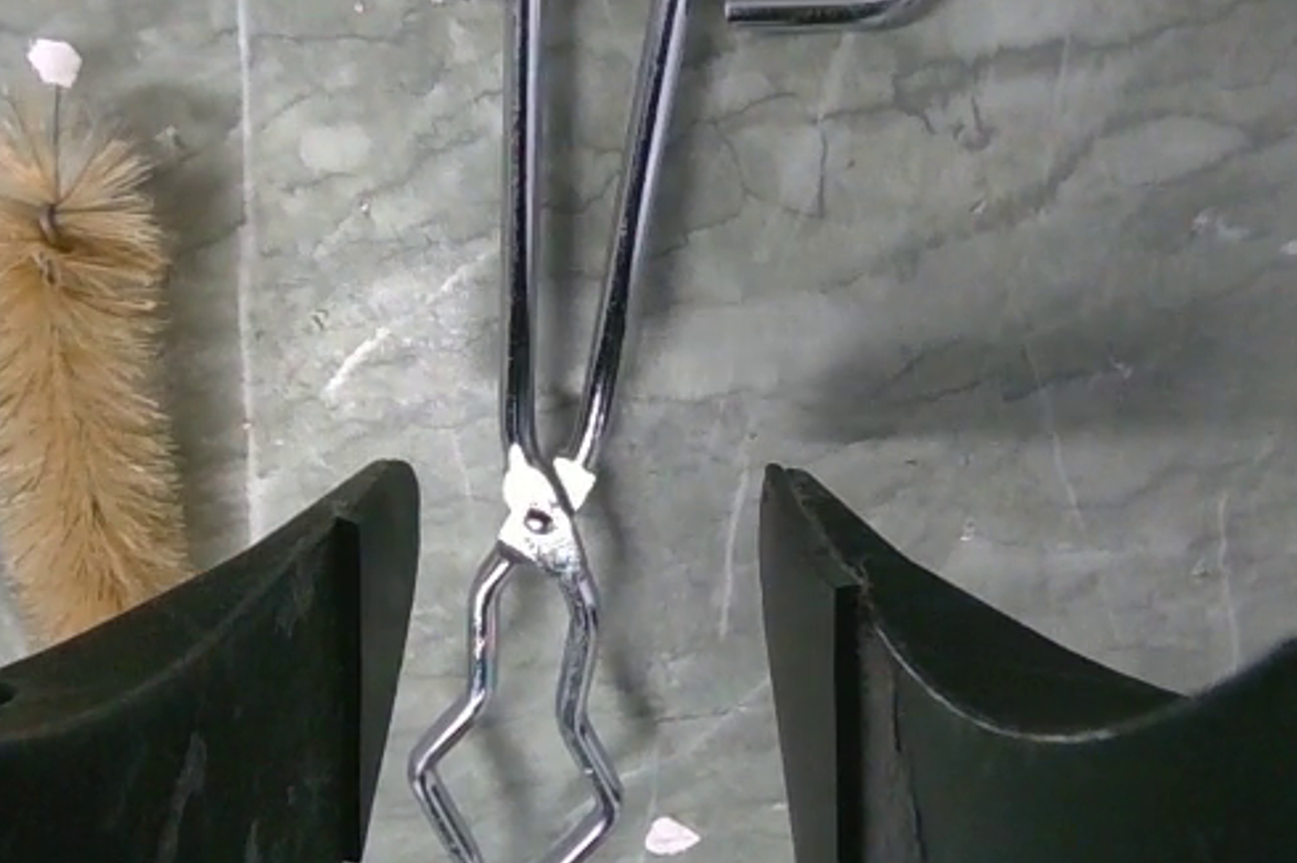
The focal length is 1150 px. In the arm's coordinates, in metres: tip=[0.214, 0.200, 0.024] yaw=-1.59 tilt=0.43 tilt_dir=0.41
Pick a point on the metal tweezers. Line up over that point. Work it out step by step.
Metal tweezers: at (543, 477)
Where the gripper would land: (615, 428)
Gap right in the image ≈ -0.011 m
Gap up in the image ≈ -0.010 m
Image right, in the arm's axes = (cos(yaw), sin(yaw)) = (cos(-1.59), sin(-1.59)) = (-0.019, -1.000)
Image up, in the arm's axes = (-sin(yaw), cos(yaw)) = (1.000, -0.019)
Move = gap right * image right + gap up * image up = -0.011 * (-0.019, -1.000) + (-0.010) * (1.000, -0.019) = (-0.010, 0.011) m
Target = tip + move = (0.214, 0.200) + (-0.010, 0.011) = (0.204, 0.211) m
Length of the move = sqrt((-0.010)^2 + 0.011^2) = 0.015 m
Lined up before moving (within 0.02 m)? 0.015 < 0.02, so yes
